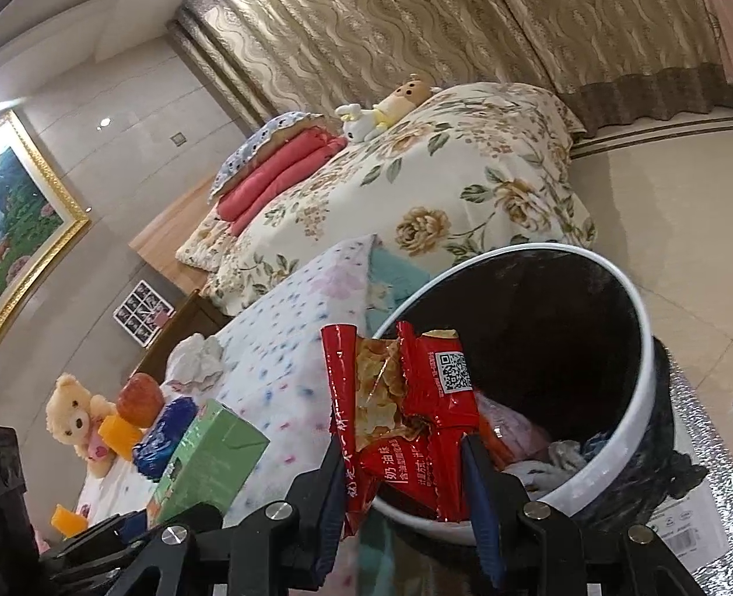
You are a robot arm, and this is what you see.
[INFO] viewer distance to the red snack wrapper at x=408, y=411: 11.2 centimetres.
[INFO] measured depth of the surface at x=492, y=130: 73.6 centimetres.
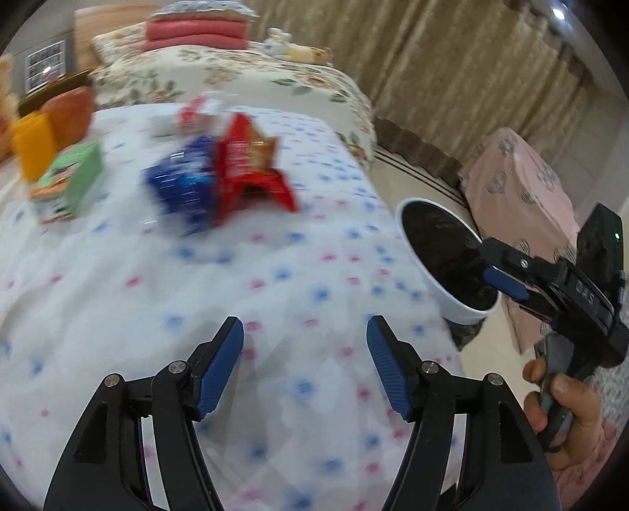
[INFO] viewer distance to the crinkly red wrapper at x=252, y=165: 16.1 centimetres.
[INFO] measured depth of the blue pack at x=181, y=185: 12.5 centimetres.
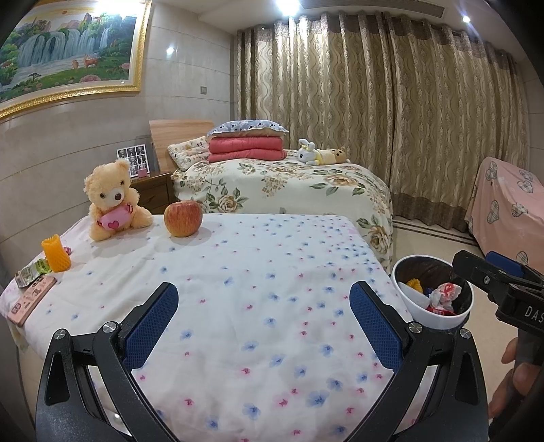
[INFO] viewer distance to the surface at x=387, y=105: 148.0 centimetres.
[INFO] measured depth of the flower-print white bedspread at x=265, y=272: 34.1 centimetres.
